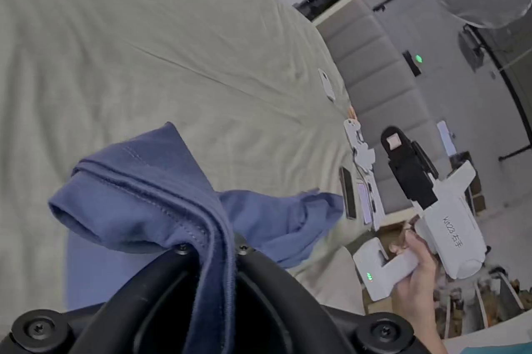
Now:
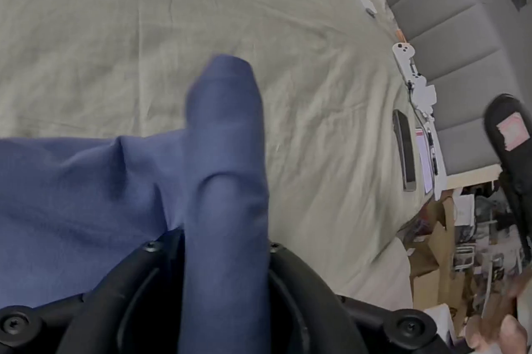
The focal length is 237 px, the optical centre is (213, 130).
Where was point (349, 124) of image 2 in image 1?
[311, 177]
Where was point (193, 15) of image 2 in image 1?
[239, 113]
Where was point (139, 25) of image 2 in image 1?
[219, 119]
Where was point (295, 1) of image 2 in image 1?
[285, 98]
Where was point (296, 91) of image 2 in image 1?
[284, 158]
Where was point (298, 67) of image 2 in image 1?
[285, 143]
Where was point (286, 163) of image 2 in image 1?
[280, 196]
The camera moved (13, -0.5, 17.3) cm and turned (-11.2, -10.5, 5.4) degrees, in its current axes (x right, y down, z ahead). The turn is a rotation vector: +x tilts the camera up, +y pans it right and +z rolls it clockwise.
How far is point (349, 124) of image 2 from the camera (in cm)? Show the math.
Match in image 1: (311, 177)
Lens distortion: too large to triangulate
Depth ≈ 28.8 cm
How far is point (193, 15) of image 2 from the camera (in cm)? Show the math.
Match in image 1: (239, 113)
Lens distortion: too large to triangulate
Depth ≈ 20.6 cm
